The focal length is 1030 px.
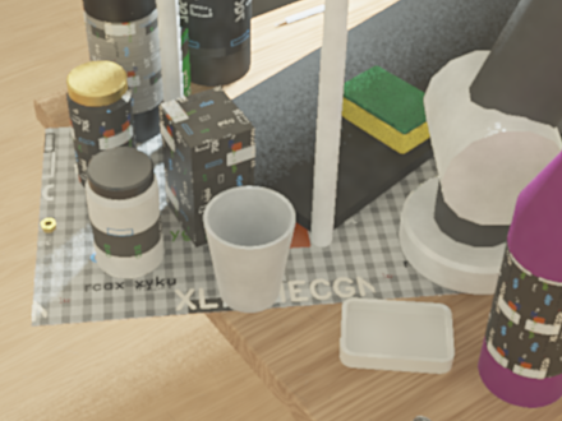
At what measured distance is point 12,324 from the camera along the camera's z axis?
1743mm

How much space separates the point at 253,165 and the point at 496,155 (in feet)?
0.743

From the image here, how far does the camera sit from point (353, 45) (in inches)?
47.86

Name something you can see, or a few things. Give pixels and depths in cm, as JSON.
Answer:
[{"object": "box", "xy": [203, 155], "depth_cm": 91.3}, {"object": "jar", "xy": [98, 111], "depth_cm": 96.2}]

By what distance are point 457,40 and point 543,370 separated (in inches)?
20.49

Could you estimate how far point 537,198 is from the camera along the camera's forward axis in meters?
0.738

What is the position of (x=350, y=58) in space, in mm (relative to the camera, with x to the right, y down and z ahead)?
(80, -176, 1196)

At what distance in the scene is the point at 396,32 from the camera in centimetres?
123.7

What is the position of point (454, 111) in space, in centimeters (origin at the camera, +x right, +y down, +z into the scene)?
(14.6, -8.4, 87.8)

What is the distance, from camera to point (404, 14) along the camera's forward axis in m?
1.266

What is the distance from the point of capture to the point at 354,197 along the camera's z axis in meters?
1.020

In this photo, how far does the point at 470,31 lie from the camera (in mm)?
1242

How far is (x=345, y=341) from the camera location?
2.904ft
